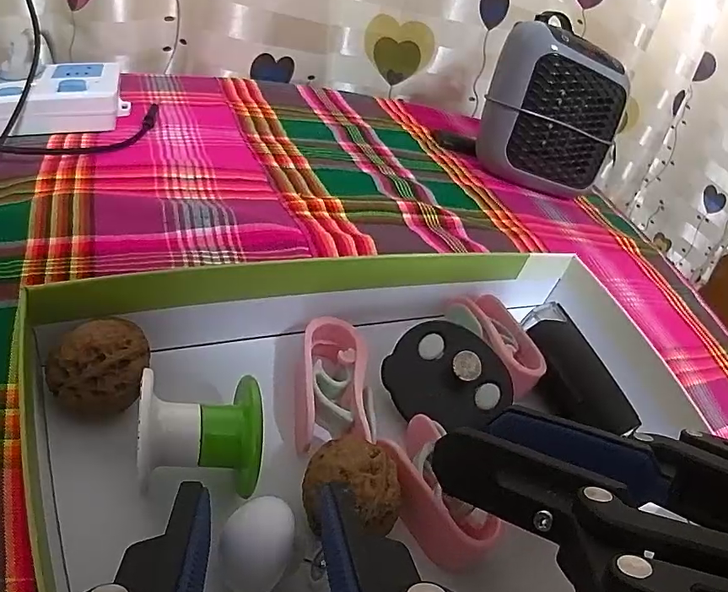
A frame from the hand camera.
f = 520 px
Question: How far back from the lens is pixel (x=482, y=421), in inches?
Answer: Somewhere near 6.8 in.

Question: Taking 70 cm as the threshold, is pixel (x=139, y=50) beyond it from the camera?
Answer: nope

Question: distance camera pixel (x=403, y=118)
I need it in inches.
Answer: Depth: 17.7 in.

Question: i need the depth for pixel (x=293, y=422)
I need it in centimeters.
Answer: Roughly 16.2 cm.

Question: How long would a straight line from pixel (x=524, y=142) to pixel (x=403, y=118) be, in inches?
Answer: Straight line: 4.7 in.

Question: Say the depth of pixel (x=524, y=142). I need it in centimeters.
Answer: Its depth is about 37.5 cm.

